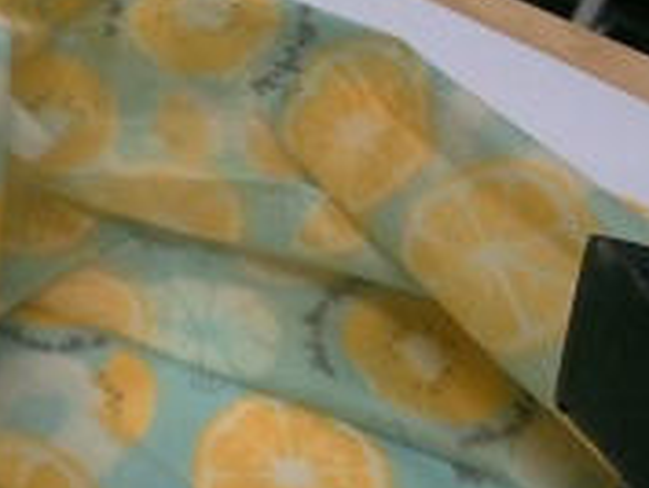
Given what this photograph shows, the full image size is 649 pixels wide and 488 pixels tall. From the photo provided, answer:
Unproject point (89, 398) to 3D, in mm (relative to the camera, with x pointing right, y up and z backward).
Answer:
(-64, -42, -210)

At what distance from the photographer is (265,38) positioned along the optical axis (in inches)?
9.44

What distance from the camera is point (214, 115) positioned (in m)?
0.256

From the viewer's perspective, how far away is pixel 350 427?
0.738ft

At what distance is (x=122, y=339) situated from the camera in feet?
0.743

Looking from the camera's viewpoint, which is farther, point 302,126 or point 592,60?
point 592,60

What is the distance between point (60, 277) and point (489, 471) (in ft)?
0.434

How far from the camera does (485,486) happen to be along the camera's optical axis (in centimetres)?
22.1

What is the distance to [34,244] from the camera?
231mm

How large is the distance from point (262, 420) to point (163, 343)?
0.036 meters

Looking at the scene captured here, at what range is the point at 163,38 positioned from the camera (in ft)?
0.790

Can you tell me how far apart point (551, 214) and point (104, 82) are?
5.40 inches

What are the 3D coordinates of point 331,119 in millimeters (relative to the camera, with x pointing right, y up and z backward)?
(1, 36, -237)

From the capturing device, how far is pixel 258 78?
251mm

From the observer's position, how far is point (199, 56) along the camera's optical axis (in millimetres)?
245

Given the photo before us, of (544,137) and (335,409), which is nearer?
(335,409)

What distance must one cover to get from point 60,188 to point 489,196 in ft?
0.392

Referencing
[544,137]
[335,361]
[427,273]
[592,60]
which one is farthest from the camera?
[592,60]

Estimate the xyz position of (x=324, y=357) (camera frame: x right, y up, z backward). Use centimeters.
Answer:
(-0.1, -3.3, -23.4)

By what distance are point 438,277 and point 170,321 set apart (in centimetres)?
7.8

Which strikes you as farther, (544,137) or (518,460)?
(544,137)

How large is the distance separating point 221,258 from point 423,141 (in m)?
0.071

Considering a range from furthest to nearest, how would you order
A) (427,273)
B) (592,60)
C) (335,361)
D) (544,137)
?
(592,60) → (544,137) → (335,361) → (427,273)
